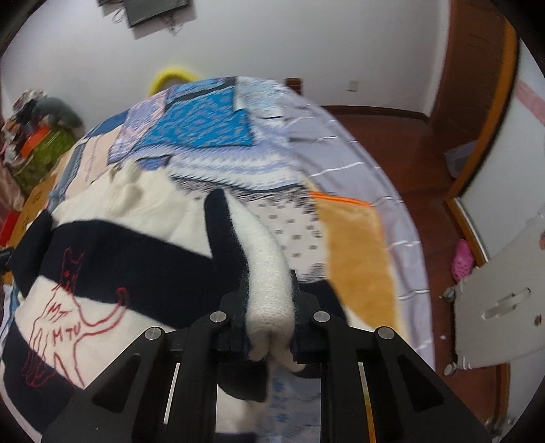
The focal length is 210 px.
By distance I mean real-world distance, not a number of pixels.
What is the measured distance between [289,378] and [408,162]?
1.371 metres

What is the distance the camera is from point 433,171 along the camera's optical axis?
1017mm

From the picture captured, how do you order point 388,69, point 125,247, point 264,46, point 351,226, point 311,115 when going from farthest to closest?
point 388,69
point 264,46
point 311,115
point 351,226
point 125,247

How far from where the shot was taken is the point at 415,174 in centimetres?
100.8

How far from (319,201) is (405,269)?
168mm

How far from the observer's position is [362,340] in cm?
6.6

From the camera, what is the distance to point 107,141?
0.494m

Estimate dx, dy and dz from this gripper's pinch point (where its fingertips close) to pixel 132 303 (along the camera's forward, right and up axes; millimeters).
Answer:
(34, -129, -38)

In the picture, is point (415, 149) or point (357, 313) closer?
point (357, 313)

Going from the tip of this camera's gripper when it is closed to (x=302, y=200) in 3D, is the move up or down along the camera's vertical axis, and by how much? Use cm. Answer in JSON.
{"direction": "up", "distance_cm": 7.2}

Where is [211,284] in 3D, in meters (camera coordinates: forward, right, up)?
(0.199, -0.054, -0.058)

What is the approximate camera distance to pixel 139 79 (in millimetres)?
970

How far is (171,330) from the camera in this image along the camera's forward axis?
0.162 m

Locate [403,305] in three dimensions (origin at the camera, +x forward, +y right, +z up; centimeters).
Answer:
(23.4, 19.2, -11.0)

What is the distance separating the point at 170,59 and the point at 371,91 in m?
1.486

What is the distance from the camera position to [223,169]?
0.329 metres

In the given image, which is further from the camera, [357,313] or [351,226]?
[351,226]

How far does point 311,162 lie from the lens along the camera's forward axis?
37.6 cm

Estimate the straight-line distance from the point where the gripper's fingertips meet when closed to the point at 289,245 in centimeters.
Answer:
13.4

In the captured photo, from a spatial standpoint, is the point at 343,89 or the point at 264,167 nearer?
the point at 264,167

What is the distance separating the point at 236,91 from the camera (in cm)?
46.2

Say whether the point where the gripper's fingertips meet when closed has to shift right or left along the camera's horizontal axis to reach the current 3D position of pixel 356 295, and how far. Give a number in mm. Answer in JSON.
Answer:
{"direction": "right", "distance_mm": 105}

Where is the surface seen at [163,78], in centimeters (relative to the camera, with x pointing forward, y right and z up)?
(101.0, -67.5, 96.9)

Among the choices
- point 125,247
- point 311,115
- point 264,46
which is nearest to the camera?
point 125,247

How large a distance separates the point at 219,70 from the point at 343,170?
1.247 meters

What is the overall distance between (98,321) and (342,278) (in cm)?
27.4

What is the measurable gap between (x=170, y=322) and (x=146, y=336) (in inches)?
4.72
